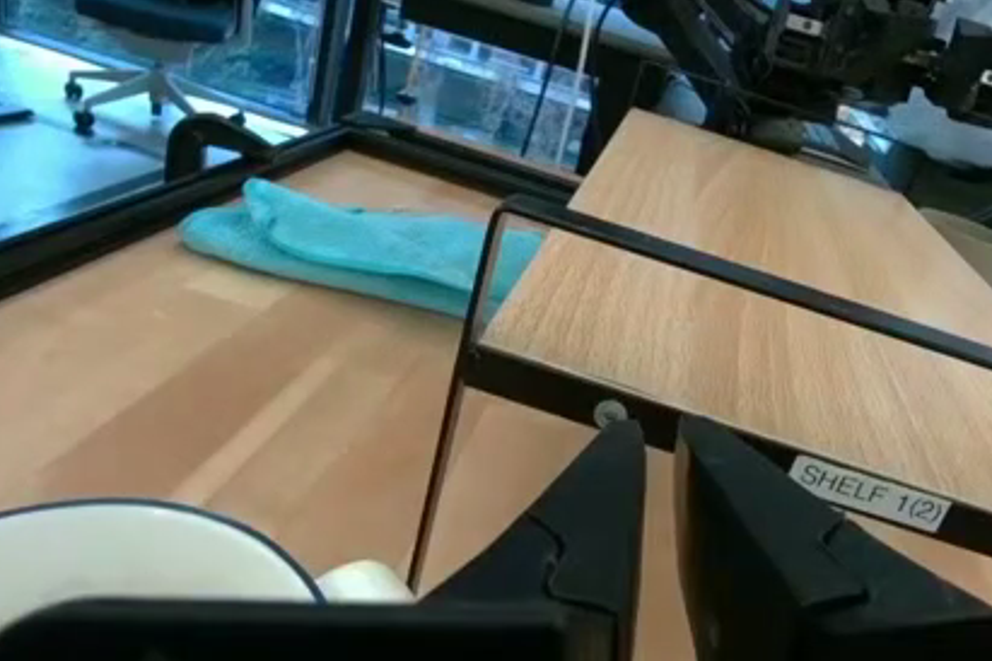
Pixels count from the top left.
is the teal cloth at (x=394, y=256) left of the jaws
Yes.

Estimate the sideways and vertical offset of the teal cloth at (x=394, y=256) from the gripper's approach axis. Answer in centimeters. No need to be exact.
13 centimeters to the left, 7 centimeters down.

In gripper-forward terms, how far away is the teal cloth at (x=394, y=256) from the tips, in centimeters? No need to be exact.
Around 37 centimeters.

